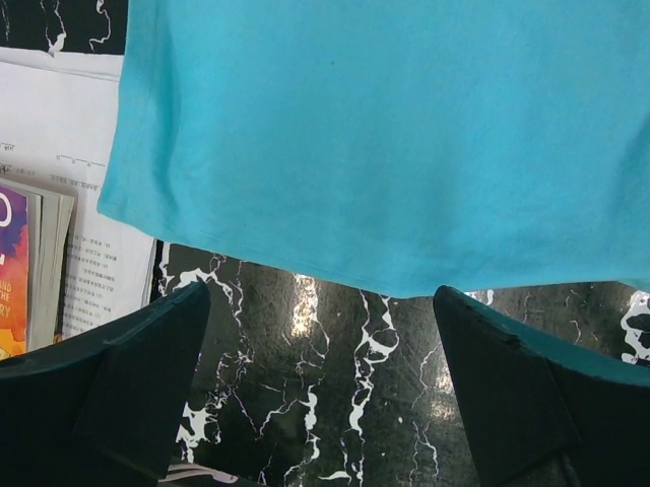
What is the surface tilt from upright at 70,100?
86 degrees.
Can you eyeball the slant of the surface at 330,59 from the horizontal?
0 degrees.
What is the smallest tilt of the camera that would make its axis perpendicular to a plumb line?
77 degrees.
